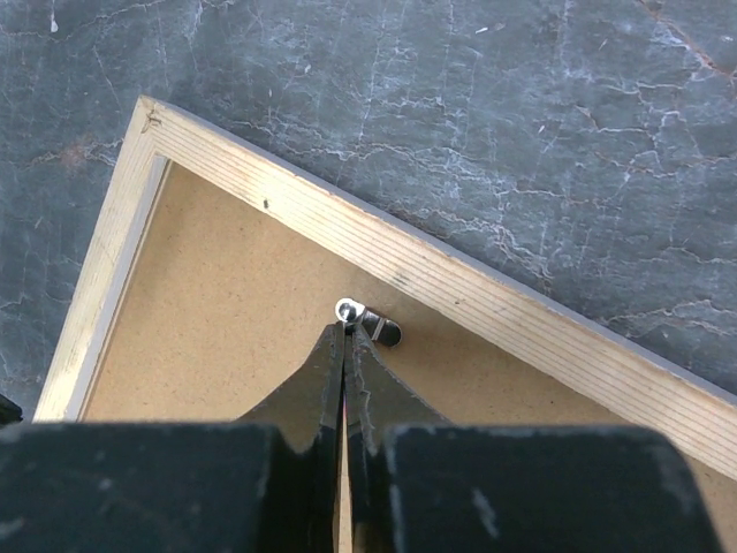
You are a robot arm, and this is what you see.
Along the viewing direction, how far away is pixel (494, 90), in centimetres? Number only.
14.6
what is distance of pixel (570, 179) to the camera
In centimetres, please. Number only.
14.0
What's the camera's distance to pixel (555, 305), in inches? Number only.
5.3
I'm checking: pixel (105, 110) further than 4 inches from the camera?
Yes.
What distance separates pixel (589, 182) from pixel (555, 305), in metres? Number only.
0.035
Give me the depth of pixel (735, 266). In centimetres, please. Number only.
12.8
